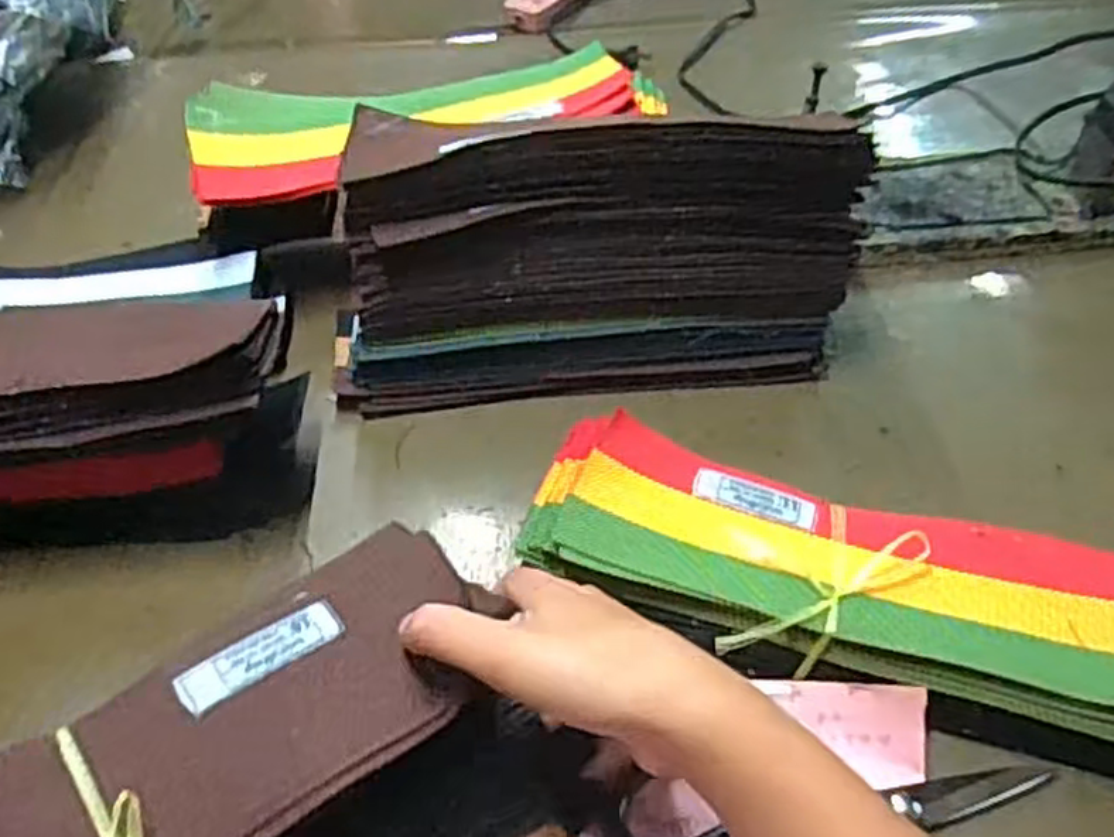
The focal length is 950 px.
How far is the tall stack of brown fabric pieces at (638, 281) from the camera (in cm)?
55.8
